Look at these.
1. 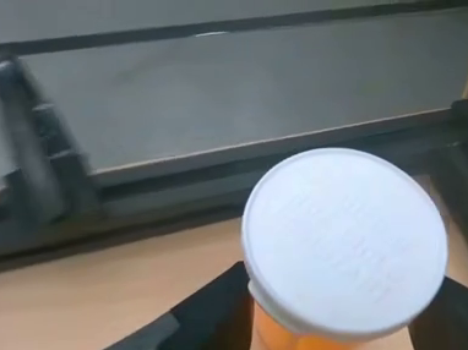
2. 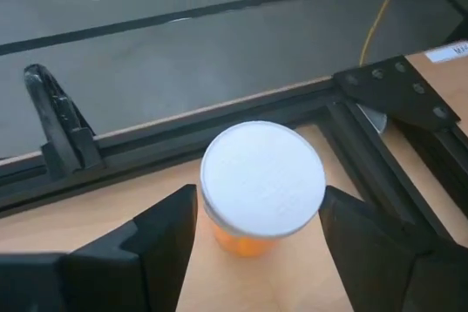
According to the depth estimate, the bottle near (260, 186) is 3.7 inches from the camera.
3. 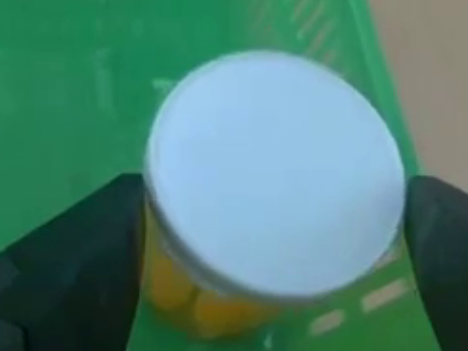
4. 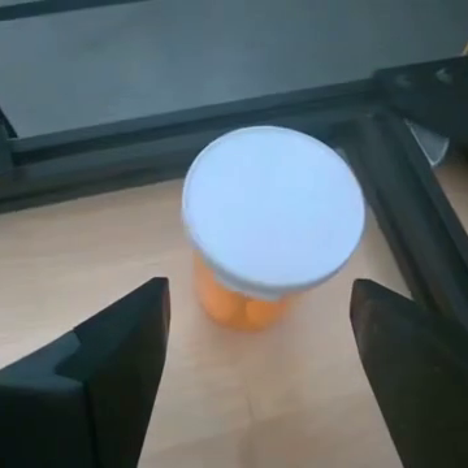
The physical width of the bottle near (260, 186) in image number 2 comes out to 1.7 inches.
